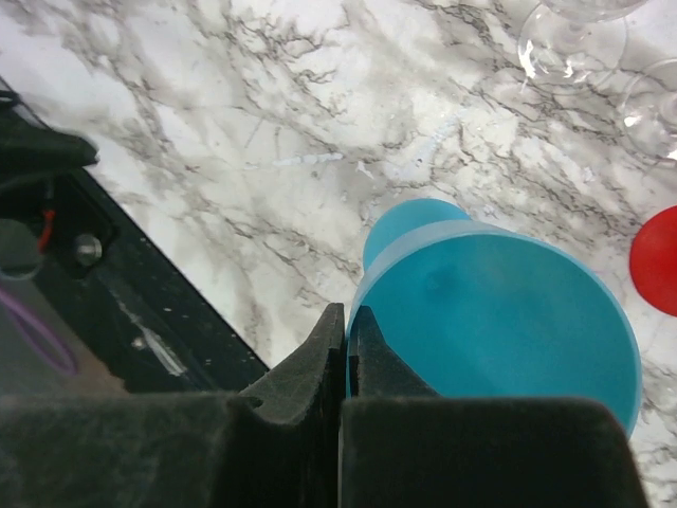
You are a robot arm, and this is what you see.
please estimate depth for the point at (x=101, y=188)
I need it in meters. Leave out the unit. 0.442
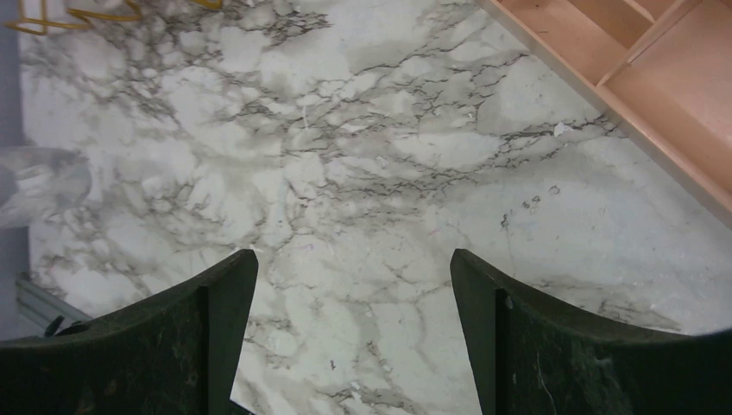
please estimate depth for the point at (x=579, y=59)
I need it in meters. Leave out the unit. 0.209
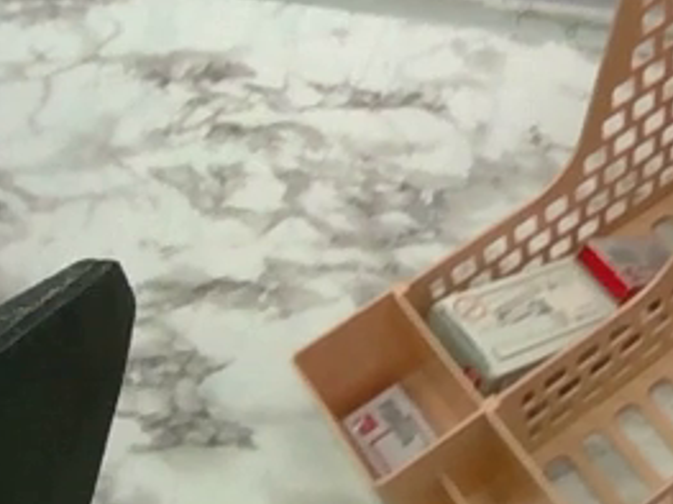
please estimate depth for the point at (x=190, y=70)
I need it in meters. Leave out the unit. 0.811
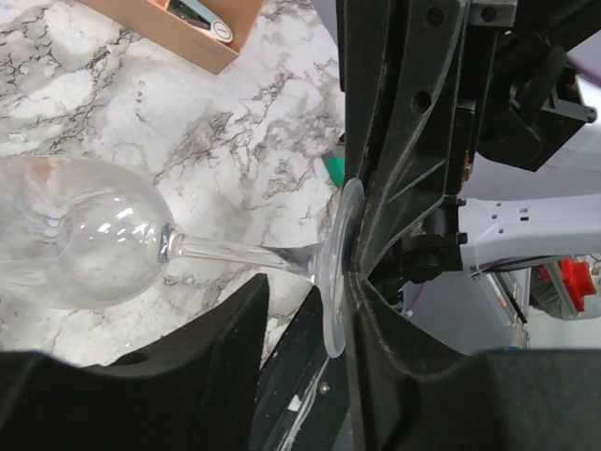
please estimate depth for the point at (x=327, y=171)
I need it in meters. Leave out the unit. 0.553
